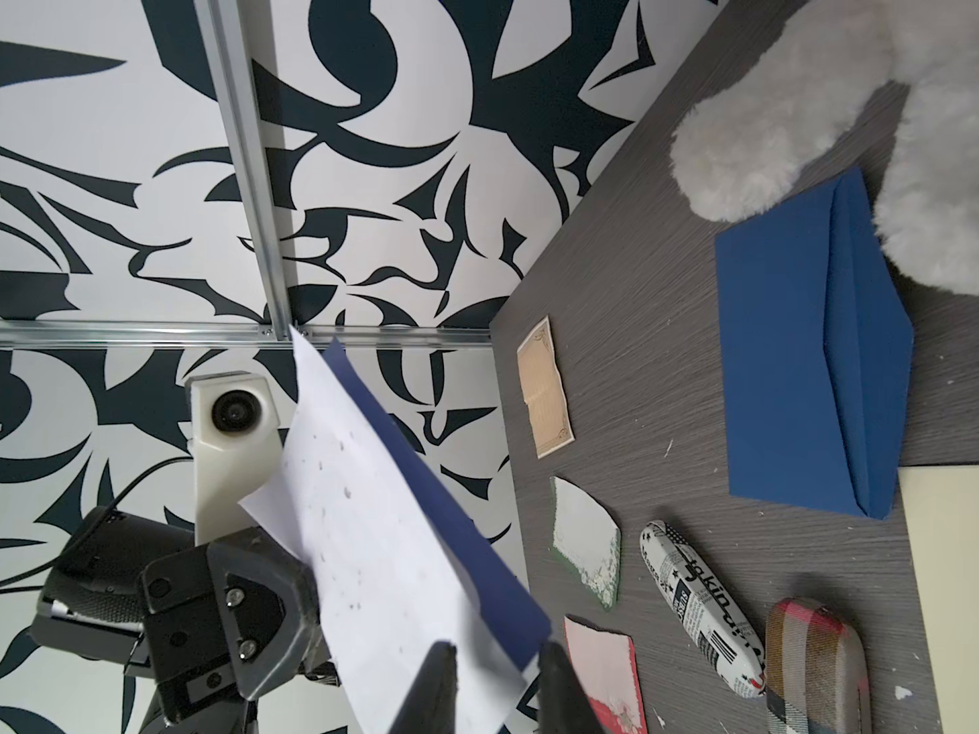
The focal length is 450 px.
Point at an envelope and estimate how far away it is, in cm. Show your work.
Position in the image: (817, 330)
Edges: (721, 350), (912, 341)
Size in pixels = sqrt((912 - 721)^2 + (350 - 341)^2) = 191 px
True size: about 14.4 cm
Distance = focal length * true size / size in pixels = 450 * 14.4 / 191 = 33.9 cm
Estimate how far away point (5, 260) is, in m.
0.58
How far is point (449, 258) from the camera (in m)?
0.73
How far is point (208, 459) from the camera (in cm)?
21.8
